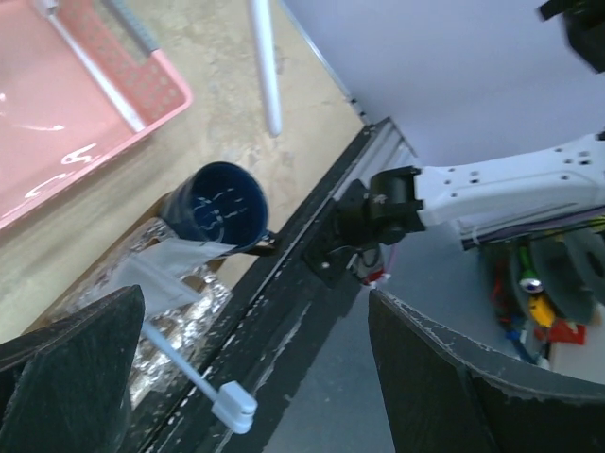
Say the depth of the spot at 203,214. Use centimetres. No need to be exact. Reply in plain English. The estimated depth of the spot at 203,214 from the camera is 44 cm.
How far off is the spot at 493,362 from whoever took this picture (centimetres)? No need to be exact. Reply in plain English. From where the picture was taken, the spot at 493,362 is about 8 cm away.
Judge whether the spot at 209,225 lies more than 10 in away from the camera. Yes
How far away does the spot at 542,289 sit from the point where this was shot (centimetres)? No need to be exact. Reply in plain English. The range from the camera to the spot at 542,289 is 79 cm.
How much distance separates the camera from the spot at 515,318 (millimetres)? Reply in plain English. Along the camera's viewing axis, the spot at 515,318 is 856 mm out.
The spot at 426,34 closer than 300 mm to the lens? No
